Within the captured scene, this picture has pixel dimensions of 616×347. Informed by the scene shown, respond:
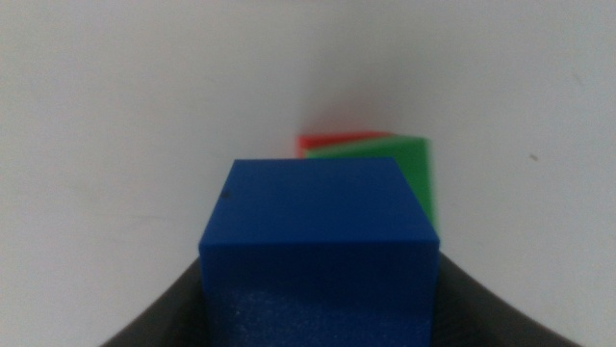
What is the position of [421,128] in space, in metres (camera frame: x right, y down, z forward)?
(0.069, -0.030, 0.277)

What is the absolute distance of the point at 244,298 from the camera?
9.1 centimetres

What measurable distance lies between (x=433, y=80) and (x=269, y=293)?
219mm

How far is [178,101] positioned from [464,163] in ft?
0.60

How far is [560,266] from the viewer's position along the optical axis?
0.29m

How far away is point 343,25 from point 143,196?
0.16 m

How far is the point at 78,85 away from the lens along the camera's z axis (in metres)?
0.26

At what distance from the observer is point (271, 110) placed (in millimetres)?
268

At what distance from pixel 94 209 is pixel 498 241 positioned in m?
0.26

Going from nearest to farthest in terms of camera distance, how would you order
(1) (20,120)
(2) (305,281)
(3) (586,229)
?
1. (2) (305,281)
2. (1) (20,120)
3. (3) (586,229)

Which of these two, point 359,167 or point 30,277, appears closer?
point 359,167

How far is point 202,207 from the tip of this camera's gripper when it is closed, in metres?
0.17

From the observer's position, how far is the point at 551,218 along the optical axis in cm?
28.9

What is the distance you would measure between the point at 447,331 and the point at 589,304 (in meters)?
0.26

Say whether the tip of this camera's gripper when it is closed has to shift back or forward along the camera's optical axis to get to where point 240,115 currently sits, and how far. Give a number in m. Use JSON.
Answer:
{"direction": "forward", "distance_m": 0.148}

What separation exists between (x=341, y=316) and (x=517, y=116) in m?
0.23

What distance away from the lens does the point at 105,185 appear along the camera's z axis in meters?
0.27

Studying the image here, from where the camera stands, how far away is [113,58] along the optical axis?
0.26 metres

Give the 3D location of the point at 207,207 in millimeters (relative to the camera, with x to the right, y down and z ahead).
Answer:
(-66, 20, 272)

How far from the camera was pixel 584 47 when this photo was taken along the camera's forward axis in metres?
0.28

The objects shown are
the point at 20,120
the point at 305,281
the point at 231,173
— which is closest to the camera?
the point at 305,281

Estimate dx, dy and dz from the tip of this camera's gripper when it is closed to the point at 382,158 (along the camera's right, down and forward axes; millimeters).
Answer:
(23, -35, 49)

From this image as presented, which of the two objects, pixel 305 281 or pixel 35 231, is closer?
pixel 305 281

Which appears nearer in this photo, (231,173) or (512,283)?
(231,173)

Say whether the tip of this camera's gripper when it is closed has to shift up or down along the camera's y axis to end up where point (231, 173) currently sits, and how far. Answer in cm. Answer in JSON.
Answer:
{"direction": "up", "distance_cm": 2.9}

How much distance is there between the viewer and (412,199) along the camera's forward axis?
0.12 m

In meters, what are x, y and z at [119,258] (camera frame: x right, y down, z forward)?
(-0.120, 0.052, 0.272)
